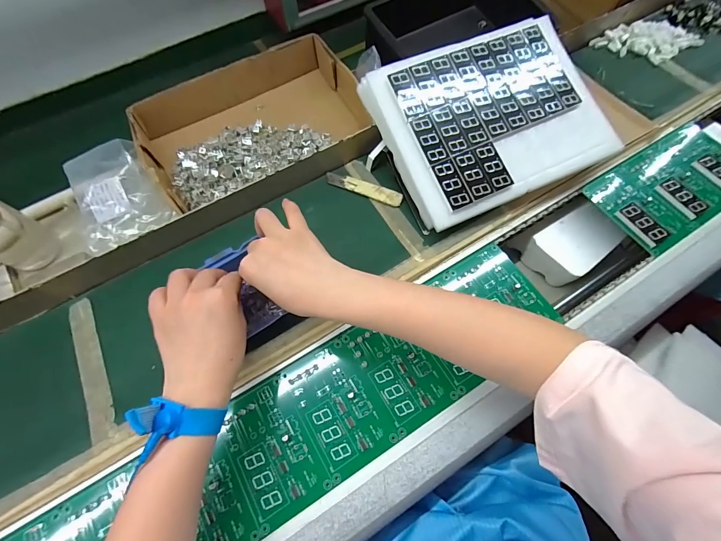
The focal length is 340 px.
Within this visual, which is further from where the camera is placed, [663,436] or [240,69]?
[240,69]

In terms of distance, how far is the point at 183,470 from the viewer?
250 mm

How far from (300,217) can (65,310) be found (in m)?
0.30

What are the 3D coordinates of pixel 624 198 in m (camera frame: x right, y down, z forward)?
(0.353, -0.096, 0.449)

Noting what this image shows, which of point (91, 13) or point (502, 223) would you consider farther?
point (91, 13)

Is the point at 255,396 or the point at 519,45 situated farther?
the point at 519,45

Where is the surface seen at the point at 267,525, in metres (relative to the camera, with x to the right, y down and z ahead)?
(-0.087, 0.239, 0.315)

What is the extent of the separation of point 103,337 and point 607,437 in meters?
0.48

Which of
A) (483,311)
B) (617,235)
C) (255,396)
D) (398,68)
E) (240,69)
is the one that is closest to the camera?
(483,311)

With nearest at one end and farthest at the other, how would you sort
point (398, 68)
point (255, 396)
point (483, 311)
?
point (483, 311) < point (255, 396) < point (398, 68)

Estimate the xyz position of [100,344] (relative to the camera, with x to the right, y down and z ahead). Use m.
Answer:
(-0.290, 0.083, 0.375)

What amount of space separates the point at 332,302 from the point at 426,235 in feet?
0.61

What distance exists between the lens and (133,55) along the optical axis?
1.48 metres

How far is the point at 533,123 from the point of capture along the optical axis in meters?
0.42

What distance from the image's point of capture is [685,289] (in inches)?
15.39

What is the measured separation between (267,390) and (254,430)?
0.04 m

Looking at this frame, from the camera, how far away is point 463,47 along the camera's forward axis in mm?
418

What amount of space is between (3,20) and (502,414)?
2066mm

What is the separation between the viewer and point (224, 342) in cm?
28.5

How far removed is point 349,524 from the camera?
0.30 meters

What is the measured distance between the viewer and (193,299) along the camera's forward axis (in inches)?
11.35

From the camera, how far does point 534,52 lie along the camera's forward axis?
16.93 inches

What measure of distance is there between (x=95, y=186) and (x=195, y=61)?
1.39m
